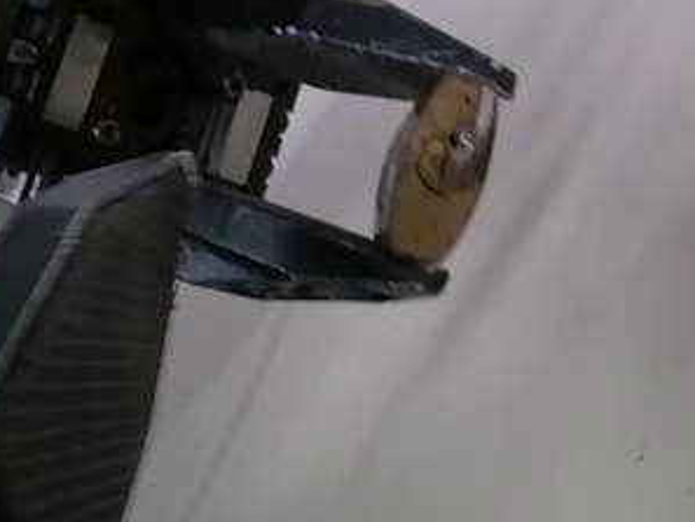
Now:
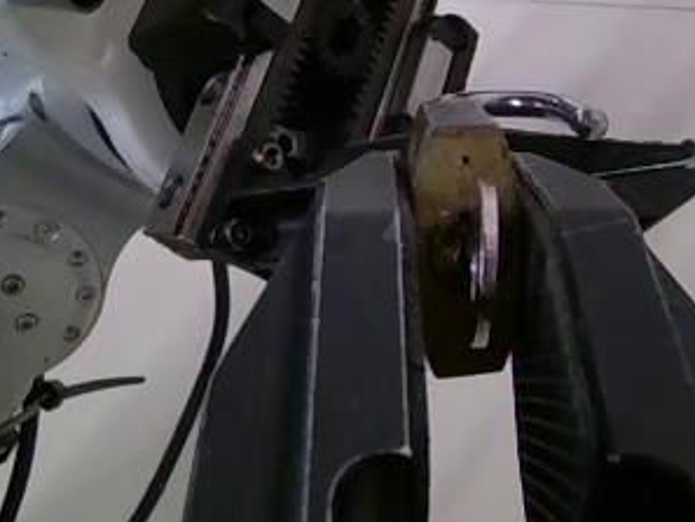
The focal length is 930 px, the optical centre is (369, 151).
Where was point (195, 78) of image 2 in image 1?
moved
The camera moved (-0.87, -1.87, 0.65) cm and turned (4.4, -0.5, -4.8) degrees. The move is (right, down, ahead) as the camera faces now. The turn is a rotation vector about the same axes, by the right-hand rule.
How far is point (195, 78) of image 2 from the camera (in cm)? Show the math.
In image 1: it moved, so can't triangulate
Depth ~ 17.2 cm
